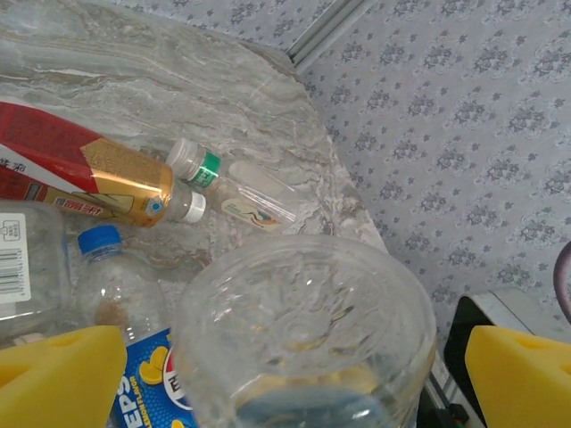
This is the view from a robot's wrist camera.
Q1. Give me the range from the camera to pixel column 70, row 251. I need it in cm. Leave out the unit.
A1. 29.4

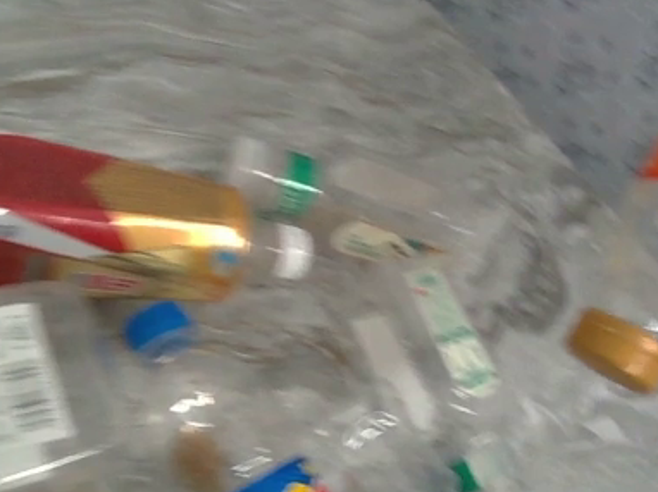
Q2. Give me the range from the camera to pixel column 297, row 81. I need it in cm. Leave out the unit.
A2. 54.4

